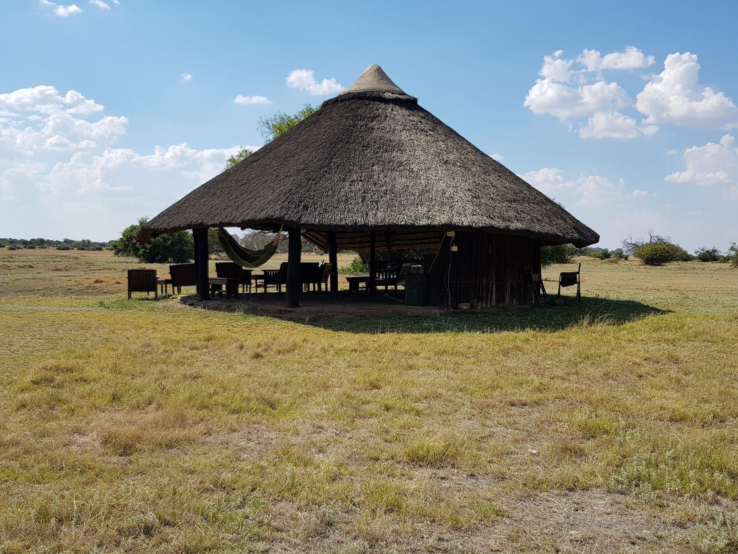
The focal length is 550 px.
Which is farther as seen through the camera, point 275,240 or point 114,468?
point 275,240

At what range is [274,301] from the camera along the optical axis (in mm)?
13727

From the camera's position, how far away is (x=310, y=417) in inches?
195

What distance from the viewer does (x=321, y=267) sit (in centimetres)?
1612

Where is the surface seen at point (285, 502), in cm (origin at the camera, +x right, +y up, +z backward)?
(-51, -138, -338)

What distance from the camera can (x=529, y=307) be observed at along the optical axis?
13.6 metres

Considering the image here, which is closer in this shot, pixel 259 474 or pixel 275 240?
pixel 259 474

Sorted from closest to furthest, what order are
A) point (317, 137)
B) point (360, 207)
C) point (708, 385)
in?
point (708, 385), point (360, 207), point (317, 137)

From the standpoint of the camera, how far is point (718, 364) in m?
7.33

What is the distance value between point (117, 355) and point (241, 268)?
8.71 m

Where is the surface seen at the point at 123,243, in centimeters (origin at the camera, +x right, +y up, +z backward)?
(-1810, 245, -4062)

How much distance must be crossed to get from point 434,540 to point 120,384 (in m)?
4.20

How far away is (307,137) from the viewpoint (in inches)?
566

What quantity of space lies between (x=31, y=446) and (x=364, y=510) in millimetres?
2635

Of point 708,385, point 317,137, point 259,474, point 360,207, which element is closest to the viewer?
point 259,474

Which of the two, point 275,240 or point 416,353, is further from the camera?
point 275,240

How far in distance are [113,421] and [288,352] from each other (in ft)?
10.8

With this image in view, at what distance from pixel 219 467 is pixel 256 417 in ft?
3.62

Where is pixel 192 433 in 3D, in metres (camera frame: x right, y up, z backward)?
(-1.42, -1.26, -4.45)

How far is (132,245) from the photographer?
39812 millimetres

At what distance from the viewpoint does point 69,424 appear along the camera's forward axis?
15.2ft

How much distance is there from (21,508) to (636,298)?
1729cm

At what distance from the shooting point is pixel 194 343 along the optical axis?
27.2 feet
